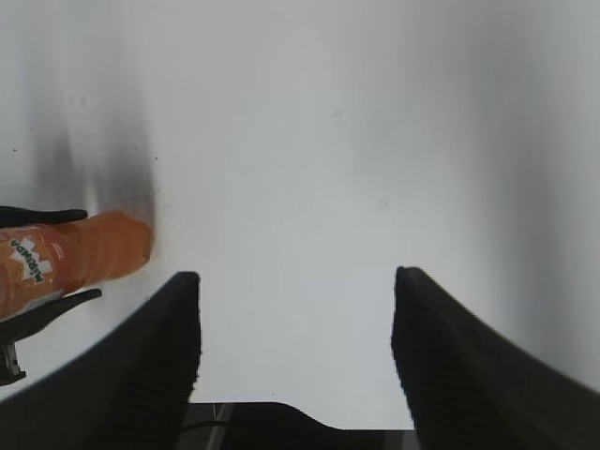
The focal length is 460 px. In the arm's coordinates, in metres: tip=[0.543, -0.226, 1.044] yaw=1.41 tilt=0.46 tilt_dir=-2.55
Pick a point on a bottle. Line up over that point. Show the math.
Bottle: at (49, 262)
Spot straight below the gripper: (397, 208)
Gap right in the image ≈ -0.216 m
Gap up in the image ≈ -0.028 m
Image right, in the arm's axes = (cos(yaw), sin(yaw)) = (cos(1.41), sin(1.41)) = (0.160, 0.987)
Image up, in the arm's axes = (-sin(yaw), cos(yaw)) = (-0.987, 0.160)
Move = gap right × image right + gap up × image up = -0.216 × (0.160, 0.987) + (-0.028) × (-0.987, 0.160) = (-0.007, -0.218) m
New position = tip + move = (0.543, -0.226) + (-0.007, -0.218) = (0.536, -0.444) m
Distance to move = √((-0.007)² + (-0.218)²) = 0.218 m
Lined up before the move (within 0.02 m)? 0.218 ≥ 0.02, so no
